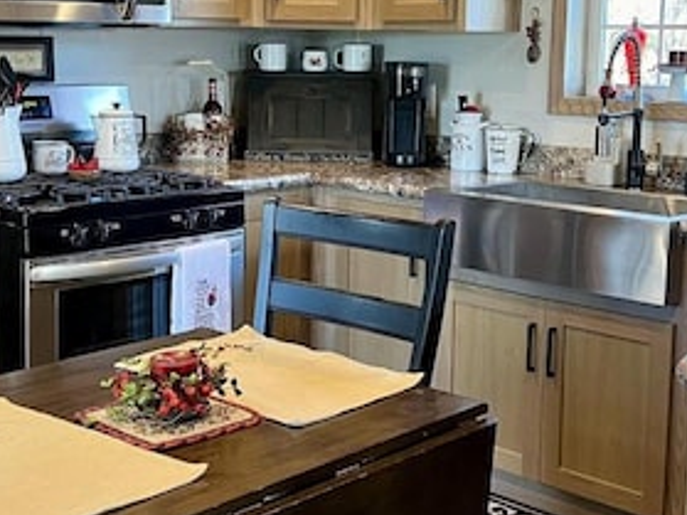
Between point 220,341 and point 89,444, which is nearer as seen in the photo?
point 89,444

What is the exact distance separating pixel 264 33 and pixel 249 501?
11.0 ft

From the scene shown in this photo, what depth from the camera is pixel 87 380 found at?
6.56 feet

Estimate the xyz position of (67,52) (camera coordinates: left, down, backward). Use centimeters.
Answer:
(97, -72, -403)

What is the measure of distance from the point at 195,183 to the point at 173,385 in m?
2.03

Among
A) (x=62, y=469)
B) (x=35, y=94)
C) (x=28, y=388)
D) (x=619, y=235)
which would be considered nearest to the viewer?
(x=62, y=469)

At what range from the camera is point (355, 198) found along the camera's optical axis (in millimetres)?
3957

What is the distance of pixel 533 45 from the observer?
413 cm

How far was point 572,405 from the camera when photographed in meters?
3.38

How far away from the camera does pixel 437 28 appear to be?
4058mm

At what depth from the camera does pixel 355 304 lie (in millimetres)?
2301

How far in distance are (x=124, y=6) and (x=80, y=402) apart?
84.4 inches

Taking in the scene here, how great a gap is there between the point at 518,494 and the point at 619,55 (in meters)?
1.53

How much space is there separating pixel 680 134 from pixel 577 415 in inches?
41.4

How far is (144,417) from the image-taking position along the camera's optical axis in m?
1.77

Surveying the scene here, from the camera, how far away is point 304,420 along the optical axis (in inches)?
70.5

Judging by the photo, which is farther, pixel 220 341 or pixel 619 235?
pixel 619 235

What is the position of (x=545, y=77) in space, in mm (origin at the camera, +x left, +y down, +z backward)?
(-721, -643, -4122)

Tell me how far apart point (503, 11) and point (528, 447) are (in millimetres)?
1556

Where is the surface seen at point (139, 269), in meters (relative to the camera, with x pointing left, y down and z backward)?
(0.62, 0.04, -3.48)

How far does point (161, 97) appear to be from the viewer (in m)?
4.35

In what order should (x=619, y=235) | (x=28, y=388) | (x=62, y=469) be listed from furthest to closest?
(x=619, y=235)
(x=28, y=388)
(x=62, y=469)

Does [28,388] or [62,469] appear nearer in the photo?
[62,469]
